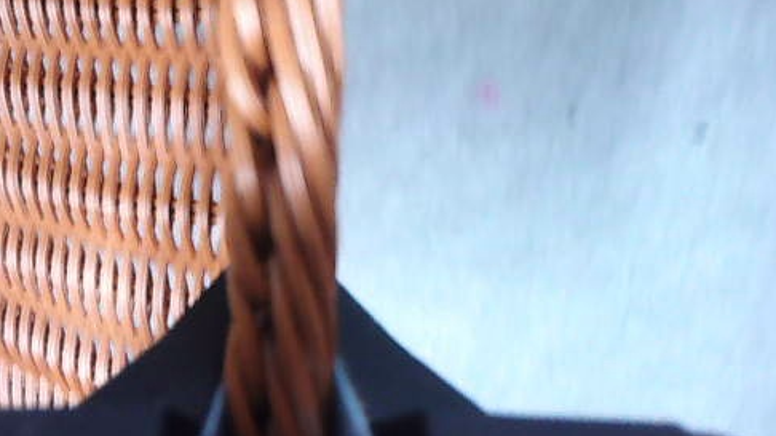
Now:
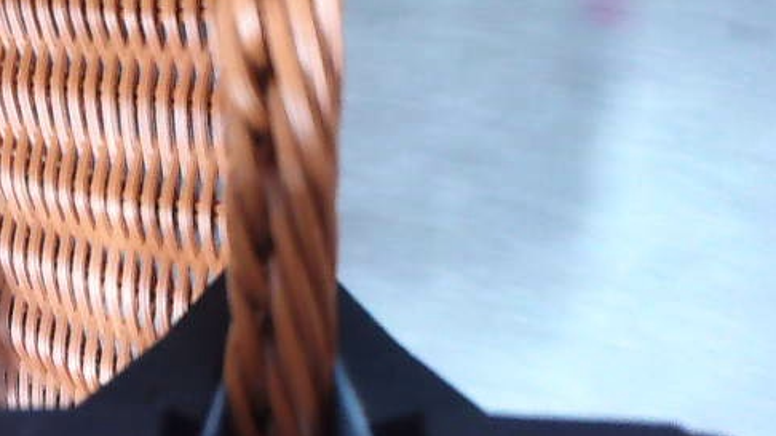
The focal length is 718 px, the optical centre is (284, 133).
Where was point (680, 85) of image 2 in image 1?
[533, 147]
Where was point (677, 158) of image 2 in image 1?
[530, 192]
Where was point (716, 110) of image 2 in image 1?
[553, 164]
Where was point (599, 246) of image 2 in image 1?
[482, 246]
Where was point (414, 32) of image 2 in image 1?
[376, 101]
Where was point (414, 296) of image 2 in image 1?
[363, 275]
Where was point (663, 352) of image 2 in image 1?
[519, 319]
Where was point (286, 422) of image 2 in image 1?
moved
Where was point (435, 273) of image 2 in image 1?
[377, 260]
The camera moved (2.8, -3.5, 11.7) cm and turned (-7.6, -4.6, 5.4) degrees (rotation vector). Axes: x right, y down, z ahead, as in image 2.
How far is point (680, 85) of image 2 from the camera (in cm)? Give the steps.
Same point in image 1: (533, 147)
Lens distortion: small
With the camera's turn undone = (533, 147) rotated by (7.6, 4.6, -5.4) degrees = (598, 23)
Shift in x = 598 − 680 = -82 px
Pixels from centre = 598 − 284 = 314 px
Depth = (focal length × move right − pixels from centre × move ahead) ÷ shift = (718 × 2.8 − 314 × 11.7) ÷ (-82) = (2010.4 − 3673.8) ÷ (-82) = -1663.4 ÷ (-82) = 20.3 cm
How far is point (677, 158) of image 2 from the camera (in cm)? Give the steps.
Same point in image 1: (530, 192)
Lens distortion: small
With the camera's turn undone = (530, 192) rotated by (7.6, 4.6, -5.4) degrees = (596, 70)
Shift in y = 70 − 158 = -88 px
Pixels from centre = 70 − 133 = -63 px
Depth = (focal length × move down − pixels from centre × move ahead) ÷ shift = (718 × (-3.5) − (-63) × 11.7) ÷ (-88) = (-2513 − (-737.1)) ÷ (-88) = -1775.9 ÷ (-88) = 20.2 cm
